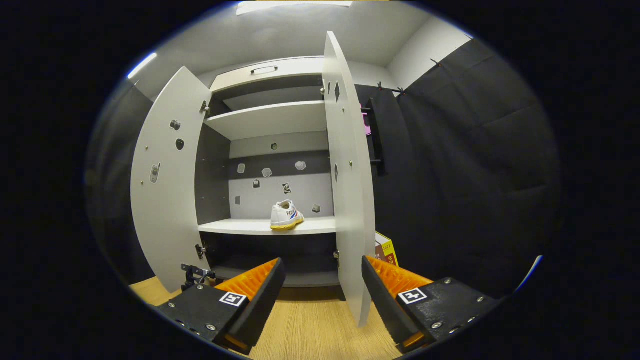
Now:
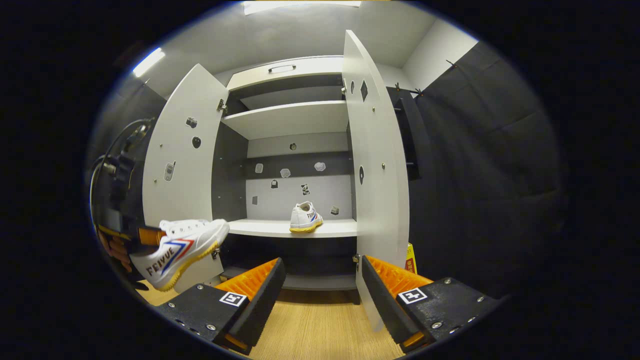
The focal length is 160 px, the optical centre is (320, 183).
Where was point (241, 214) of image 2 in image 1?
[225, 214]
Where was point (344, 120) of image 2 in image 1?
[322, 120]
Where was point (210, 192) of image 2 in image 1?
[194, 193]
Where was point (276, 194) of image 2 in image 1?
[258, 194]
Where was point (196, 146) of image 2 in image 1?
[179, 148]
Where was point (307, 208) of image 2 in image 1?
[287, 206]
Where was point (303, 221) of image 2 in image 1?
[282, 219]
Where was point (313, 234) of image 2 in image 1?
[293, 231]
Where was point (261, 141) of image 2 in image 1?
[243, 142]
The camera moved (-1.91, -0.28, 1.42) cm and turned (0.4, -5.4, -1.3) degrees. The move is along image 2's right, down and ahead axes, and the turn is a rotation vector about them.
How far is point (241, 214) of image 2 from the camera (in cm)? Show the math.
Match in image 1: (225, 214)
Lens distortion: too large to triangulate
Estimated depth ≈ 67.3 cm
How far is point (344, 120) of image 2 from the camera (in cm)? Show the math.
Match in image 1: (322, 120)
Lens distortion: too large to triangulate
Estimated depth ≈ 60.2 cm
